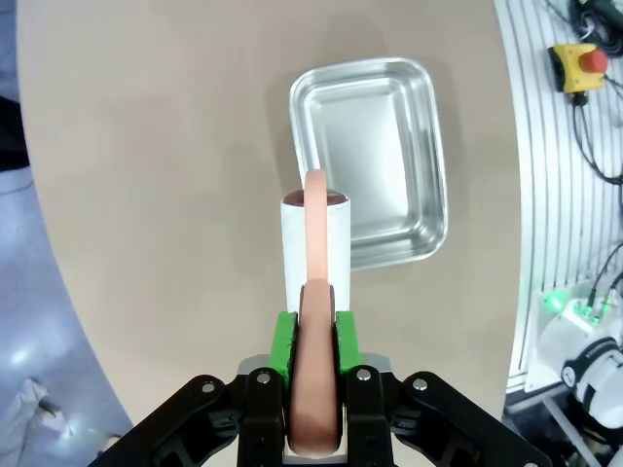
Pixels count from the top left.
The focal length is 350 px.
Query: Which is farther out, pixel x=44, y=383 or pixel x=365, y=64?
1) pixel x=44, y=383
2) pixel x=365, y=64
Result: 1
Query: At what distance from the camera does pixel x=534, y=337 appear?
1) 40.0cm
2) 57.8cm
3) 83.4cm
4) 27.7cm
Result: 2
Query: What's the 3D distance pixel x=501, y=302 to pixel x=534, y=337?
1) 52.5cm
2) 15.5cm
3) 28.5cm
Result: 3
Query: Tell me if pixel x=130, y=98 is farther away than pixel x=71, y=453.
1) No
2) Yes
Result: 1
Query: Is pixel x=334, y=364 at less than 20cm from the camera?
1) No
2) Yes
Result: 2
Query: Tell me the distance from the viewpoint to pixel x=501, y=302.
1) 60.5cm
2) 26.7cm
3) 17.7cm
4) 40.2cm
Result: 4
